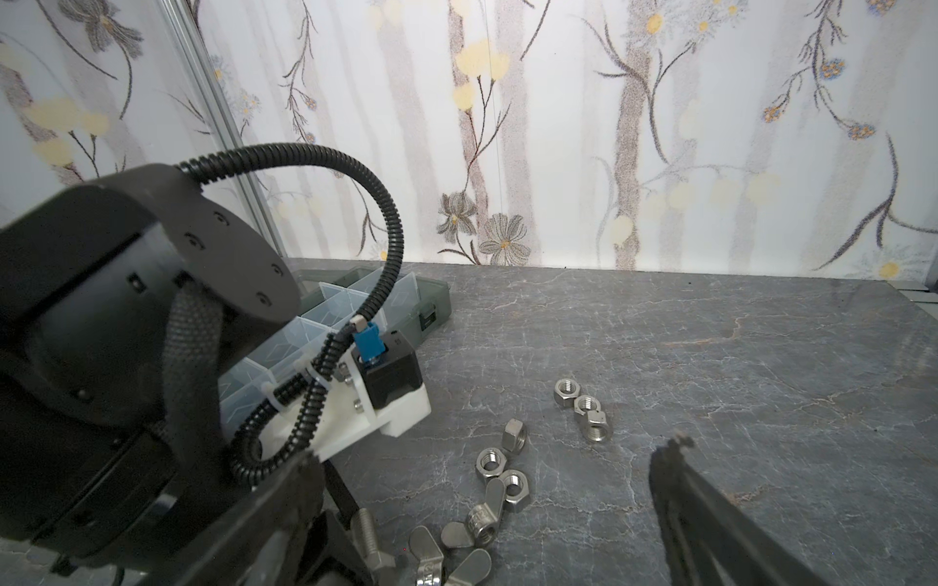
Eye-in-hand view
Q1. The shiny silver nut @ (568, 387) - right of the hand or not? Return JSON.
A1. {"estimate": true}

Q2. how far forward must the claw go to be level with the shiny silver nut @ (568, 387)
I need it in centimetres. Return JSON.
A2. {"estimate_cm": 19.7}

